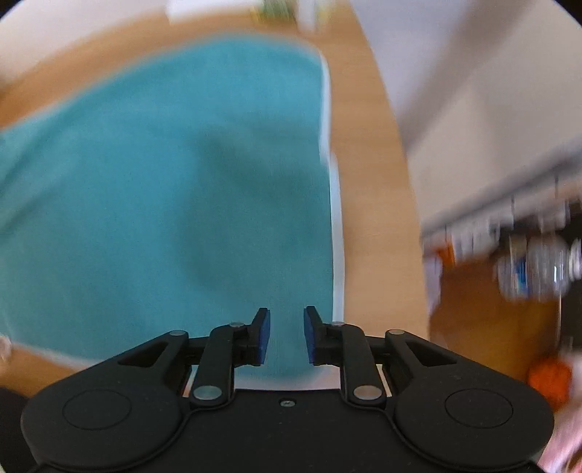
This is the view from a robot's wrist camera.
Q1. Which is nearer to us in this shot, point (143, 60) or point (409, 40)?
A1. point (143, 60)

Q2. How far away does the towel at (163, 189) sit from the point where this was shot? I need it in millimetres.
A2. ~188 mm

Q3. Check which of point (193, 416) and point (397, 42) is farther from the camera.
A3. point (397, 42)

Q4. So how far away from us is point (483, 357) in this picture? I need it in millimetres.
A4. ~863 mm

